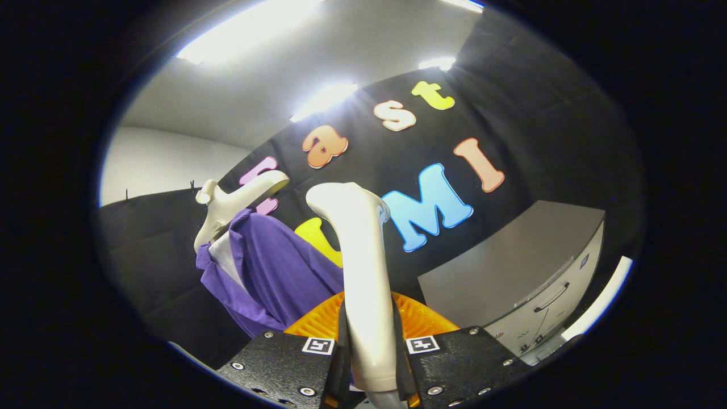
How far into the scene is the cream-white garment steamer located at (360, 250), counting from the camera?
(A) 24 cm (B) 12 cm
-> B
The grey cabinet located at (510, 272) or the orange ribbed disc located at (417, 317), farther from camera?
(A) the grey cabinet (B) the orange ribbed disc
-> A
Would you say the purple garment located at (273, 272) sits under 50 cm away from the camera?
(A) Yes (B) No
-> A
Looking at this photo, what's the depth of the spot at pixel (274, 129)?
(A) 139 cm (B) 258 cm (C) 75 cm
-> B
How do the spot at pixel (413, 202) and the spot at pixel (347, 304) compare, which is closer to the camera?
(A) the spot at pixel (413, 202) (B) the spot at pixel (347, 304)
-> B
